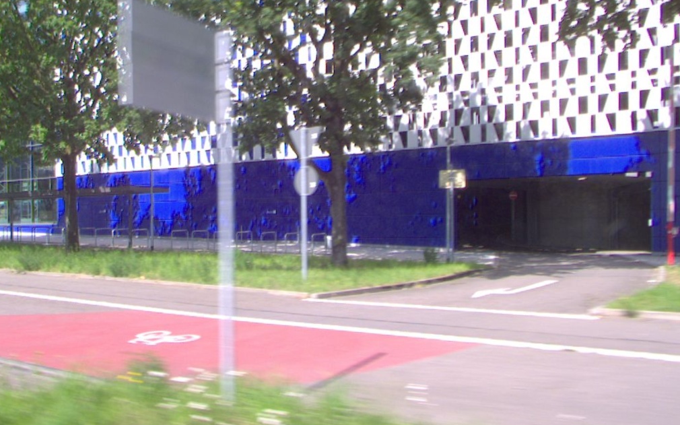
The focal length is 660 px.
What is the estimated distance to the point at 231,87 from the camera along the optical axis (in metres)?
5.12

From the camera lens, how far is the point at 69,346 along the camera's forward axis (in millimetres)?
7977

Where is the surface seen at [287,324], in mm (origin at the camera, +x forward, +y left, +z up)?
(9429, 777, -1546)

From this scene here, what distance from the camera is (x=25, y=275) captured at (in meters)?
16.0

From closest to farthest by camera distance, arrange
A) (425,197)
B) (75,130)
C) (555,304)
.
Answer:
(555,304) < (75,130) < (425,197)

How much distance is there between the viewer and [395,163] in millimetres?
31813

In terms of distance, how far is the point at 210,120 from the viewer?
4.90m

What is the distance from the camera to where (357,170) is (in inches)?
1285

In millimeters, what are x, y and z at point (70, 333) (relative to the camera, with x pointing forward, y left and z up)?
(8842, 3781, -1622)

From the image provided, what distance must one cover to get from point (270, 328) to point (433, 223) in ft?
73.6

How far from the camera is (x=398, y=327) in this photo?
922 centimetres

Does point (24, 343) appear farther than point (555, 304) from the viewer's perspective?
No

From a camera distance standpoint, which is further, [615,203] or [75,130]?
[615,203]

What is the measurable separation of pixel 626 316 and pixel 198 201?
97.6ft

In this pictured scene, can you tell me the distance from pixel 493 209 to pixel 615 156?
26171 millimetres

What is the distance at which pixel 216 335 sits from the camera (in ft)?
28.2

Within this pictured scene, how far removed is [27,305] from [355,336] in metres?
6.42

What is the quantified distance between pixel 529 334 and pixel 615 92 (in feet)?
86.9

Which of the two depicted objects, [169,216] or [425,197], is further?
[169,216]

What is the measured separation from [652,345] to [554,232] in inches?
1193

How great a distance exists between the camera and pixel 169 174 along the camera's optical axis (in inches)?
1490

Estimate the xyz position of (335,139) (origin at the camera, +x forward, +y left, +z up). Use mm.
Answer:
(19263, 180, 2016)

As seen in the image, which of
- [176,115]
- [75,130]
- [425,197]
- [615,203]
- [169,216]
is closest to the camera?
[176,115]
